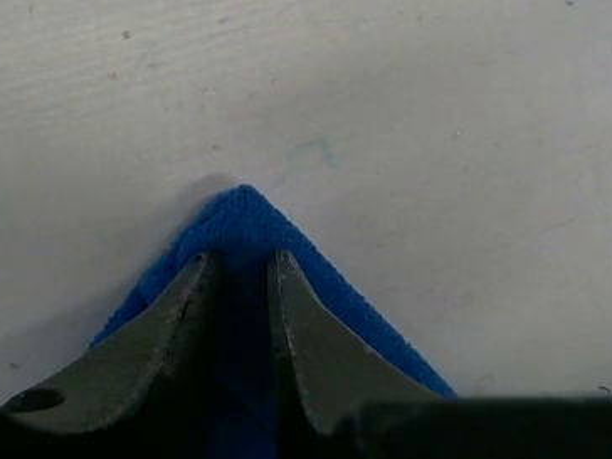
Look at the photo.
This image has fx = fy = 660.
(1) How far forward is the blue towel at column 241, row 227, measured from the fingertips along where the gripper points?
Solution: ~10 millimetres
